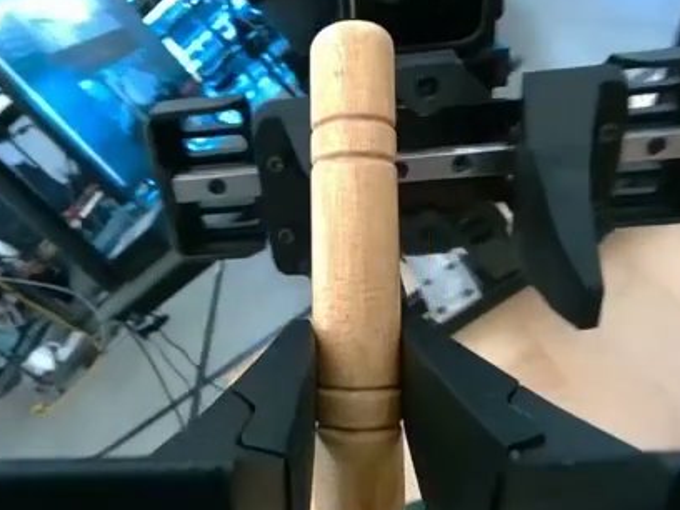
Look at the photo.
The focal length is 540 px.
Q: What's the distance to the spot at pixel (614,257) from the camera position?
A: approx. 43.3 cm
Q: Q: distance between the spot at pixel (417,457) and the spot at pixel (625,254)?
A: approx. 39.8 cm
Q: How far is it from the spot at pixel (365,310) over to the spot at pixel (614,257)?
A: approx. 39.4 cm
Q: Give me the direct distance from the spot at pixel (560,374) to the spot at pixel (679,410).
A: approx. 7.6 cm
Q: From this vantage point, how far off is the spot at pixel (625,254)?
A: approx. 42.9 cm
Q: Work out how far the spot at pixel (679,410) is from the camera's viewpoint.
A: approx. 32.9 cm
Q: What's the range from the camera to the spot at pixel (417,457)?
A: approx. 9.0 cm
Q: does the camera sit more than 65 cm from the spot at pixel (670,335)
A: nope
